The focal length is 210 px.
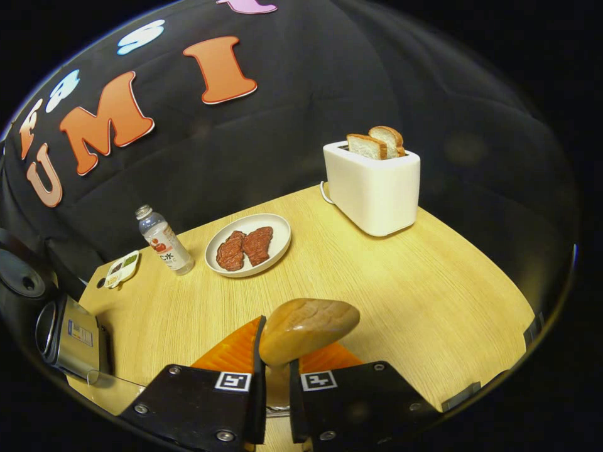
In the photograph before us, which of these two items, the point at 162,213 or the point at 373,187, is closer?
the point at 373,187

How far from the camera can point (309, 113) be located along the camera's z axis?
0.534 metres

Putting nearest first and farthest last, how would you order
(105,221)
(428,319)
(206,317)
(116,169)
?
(428,319), (206,317), (116,169), (105,221)

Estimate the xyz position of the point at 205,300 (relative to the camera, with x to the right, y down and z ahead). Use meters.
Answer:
(-0.176, 0.159, 0.323)

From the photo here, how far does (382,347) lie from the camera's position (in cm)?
19.3

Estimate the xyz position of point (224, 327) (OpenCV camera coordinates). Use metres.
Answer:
(-0.116, 0.183, 0.265)

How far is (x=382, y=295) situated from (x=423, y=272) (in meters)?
0.083

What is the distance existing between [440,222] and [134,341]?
68.8cm

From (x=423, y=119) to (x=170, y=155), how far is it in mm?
830

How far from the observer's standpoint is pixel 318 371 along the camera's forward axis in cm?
7.3

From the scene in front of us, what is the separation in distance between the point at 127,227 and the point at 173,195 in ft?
0.822

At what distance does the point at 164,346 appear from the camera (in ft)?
0.759

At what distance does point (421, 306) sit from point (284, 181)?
21.86 inches

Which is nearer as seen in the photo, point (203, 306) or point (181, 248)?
point (203, 306)

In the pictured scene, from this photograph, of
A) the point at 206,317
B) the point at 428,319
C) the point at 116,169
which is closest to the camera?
the point at 428,319

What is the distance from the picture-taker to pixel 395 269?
29.5 centimetres

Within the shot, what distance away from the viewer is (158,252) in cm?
35.0

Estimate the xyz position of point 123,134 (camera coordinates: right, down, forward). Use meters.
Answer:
(-0.514, -0.325, 0.362)

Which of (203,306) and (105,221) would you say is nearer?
(203,306)

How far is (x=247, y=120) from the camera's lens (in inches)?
19.56

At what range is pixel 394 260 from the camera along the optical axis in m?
0.311

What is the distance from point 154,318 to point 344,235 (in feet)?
1.441

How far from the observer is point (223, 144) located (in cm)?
51.6
